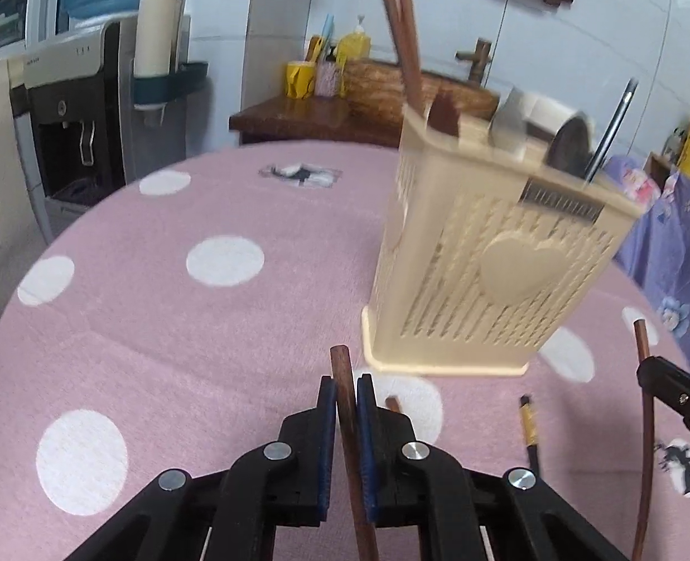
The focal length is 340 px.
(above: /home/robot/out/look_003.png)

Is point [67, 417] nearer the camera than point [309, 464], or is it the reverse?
point [309, 464]
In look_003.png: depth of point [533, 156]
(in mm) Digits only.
187
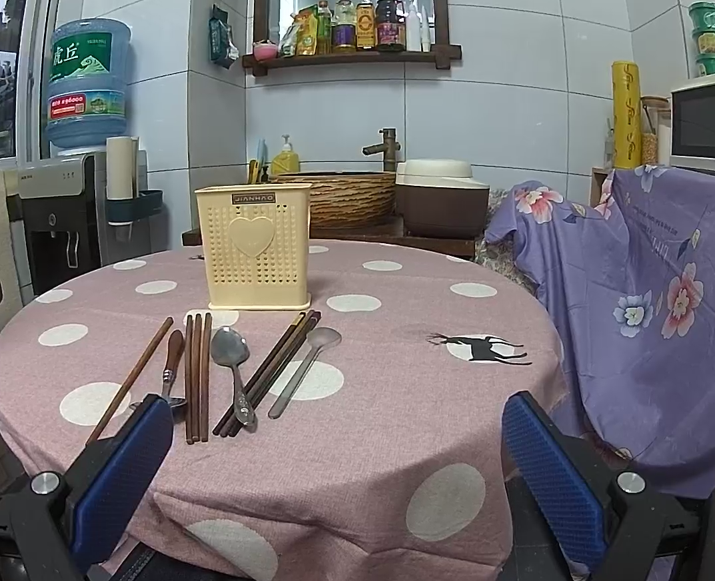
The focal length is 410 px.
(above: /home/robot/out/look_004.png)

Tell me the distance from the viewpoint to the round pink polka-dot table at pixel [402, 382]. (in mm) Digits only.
349
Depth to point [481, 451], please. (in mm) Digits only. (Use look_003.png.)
182
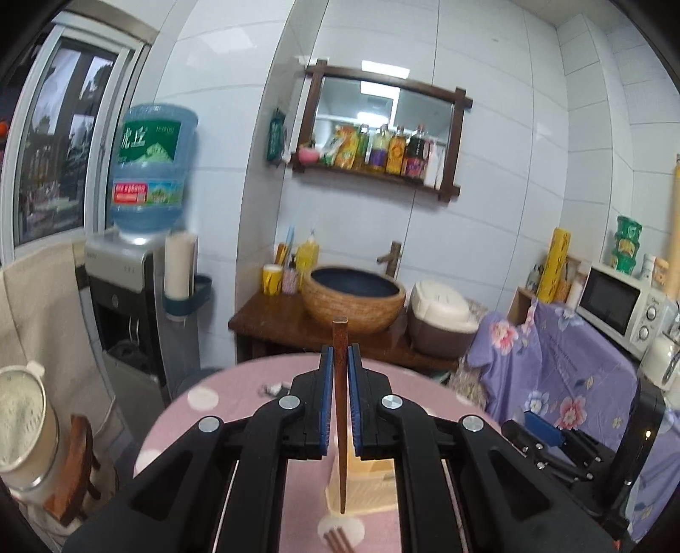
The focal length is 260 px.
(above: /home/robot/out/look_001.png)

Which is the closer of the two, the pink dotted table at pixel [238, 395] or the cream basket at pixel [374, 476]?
cream basket
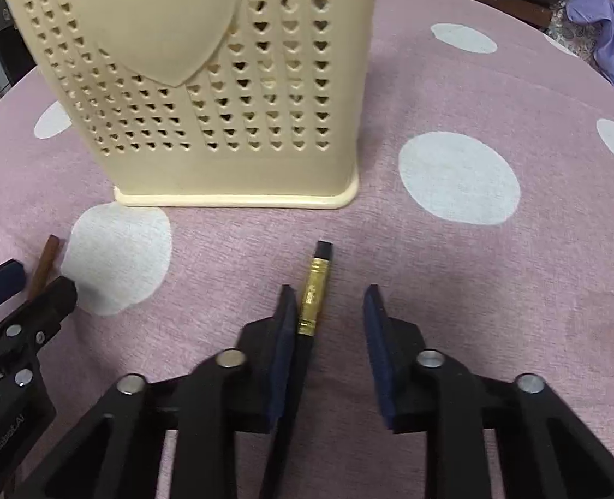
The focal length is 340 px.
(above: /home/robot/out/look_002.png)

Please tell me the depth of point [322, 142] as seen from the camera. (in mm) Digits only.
125
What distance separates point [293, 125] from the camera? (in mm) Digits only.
116
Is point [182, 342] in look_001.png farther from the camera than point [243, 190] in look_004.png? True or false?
True.
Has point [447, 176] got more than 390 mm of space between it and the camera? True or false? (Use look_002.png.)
False.
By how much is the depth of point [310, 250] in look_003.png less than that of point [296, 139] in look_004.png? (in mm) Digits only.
1086
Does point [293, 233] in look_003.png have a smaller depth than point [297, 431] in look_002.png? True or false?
False.
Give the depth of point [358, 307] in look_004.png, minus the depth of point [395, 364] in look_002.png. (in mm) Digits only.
448
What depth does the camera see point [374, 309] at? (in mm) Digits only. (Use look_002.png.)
105
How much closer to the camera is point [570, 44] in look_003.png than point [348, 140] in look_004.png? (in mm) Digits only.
668
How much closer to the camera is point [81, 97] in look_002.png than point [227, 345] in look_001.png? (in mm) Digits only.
805
